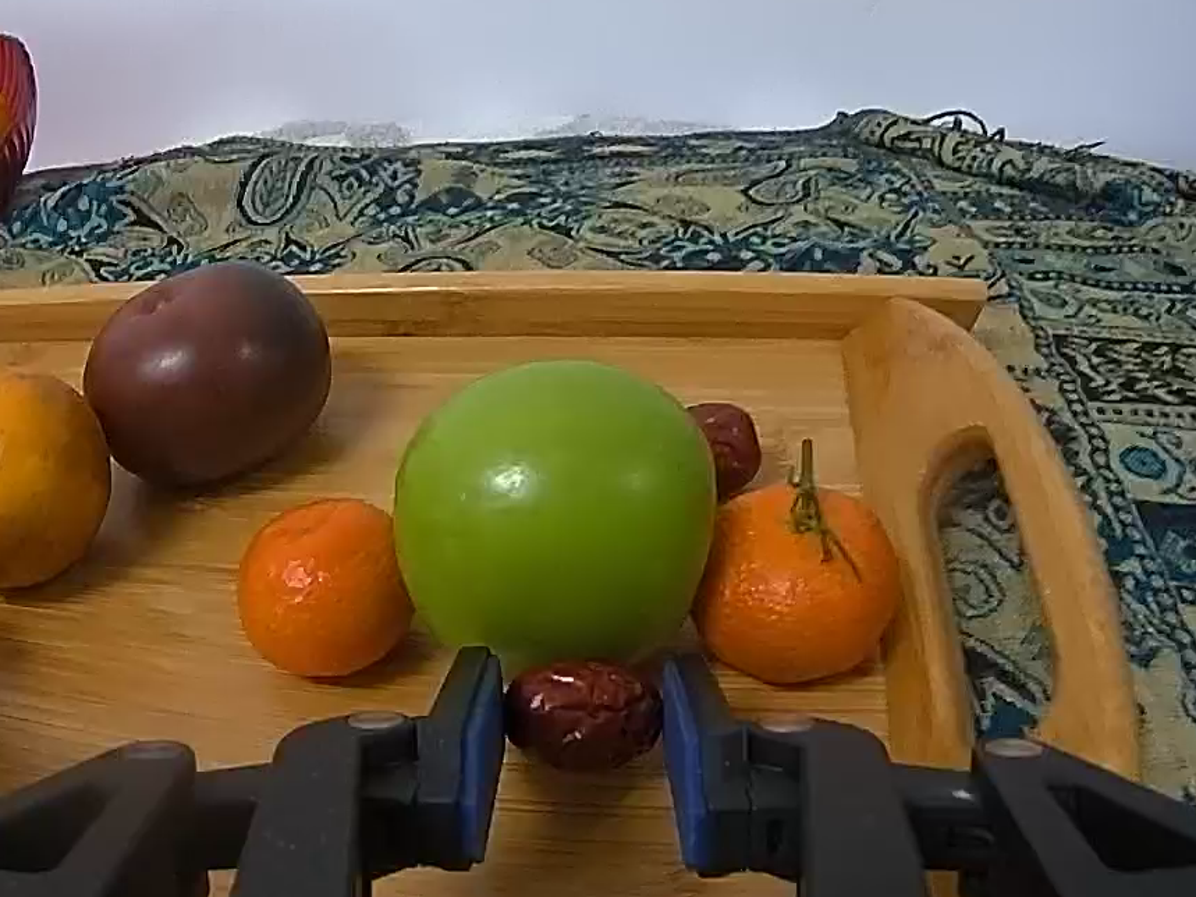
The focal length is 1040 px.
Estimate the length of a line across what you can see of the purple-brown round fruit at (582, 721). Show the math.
True size ≈ 1.5 cm
Endpoints: (582, 662), (582, 770)
Size in the image = 770 - 662 = 108 px
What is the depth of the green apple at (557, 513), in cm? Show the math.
True size ≈ 5.6 cm
Endpoints: (396, 530), (714, 498)
Size in the image = √((714 - 396)² + (530 - 498)²) = 320 px
Depth = focal length × true size / size in the image = 1040 × 5.6 / 320 = 18.2 cm
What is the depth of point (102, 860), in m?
0.067
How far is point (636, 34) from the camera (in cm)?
58.2
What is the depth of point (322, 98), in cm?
62.6
